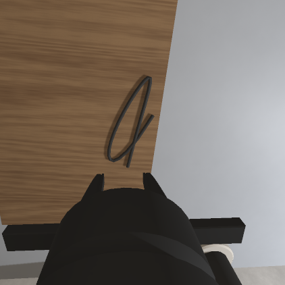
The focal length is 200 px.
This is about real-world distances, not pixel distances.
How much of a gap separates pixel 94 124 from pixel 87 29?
0.122 metres

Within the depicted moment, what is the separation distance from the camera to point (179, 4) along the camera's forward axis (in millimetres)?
242

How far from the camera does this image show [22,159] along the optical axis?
0.292m

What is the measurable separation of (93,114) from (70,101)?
0.118 ft

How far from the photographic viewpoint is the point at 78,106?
0.272 m

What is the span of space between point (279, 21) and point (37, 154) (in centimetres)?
37.5

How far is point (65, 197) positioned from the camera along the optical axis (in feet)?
1.078

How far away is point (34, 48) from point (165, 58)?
0.168 metres

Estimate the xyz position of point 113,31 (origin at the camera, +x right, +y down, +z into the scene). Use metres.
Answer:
(-0.038, -0.138, 0.242)

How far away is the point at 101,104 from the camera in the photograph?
27.5cm

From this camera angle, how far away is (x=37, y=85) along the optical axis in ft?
0.833

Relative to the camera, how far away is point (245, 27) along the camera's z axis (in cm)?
26.3

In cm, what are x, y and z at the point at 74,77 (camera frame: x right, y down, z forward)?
(-9.2, -8.7, 25.6)

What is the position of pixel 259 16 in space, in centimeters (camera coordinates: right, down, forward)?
(14.3, -15.8, 26.0)

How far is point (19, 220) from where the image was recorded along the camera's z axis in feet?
1.100

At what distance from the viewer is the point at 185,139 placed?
0.315m
